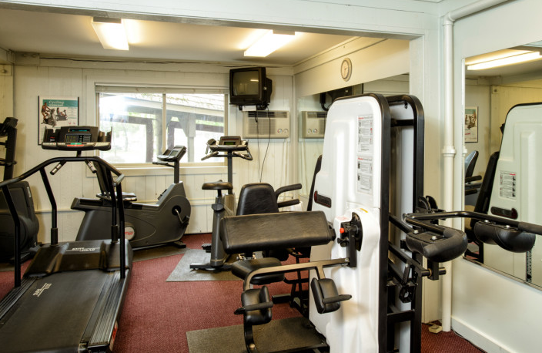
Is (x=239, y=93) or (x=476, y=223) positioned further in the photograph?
(x=239, y=93)

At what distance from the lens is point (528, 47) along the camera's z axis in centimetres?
232

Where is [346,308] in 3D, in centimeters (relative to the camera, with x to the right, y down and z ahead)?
(40, 69, 205)

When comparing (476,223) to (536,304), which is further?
(536,304)

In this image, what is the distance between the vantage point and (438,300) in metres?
2.97

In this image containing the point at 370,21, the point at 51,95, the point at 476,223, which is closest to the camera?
the point at 476,223

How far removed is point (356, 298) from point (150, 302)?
2.06 meters

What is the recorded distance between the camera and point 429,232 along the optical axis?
6.12 ft

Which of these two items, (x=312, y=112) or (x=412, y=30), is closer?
(x=412, y=30)

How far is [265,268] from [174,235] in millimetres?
3386

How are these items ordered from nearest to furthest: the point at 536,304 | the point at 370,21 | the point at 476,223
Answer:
the point at 476,223 → the point at 536,304 → the point at 370,21

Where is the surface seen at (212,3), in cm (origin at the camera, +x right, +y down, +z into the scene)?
(-36, -108, 244)

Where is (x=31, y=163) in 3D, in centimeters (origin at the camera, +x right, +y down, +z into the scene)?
(-312, -17, 509)

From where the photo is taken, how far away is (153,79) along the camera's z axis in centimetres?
549

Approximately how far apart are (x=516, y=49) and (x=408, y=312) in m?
1.72

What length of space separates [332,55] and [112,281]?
11.2ft

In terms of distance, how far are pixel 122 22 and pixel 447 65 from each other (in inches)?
110

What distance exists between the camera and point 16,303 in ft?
9.25

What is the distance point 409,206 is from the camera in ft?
7.44

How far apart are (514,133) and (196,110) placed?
14.2 feet

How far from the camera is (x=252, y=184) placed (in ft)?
9.48

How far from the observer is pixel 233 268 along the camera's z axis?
8.11 ft

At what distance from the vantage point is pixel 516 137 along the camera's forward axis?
8.16 feet
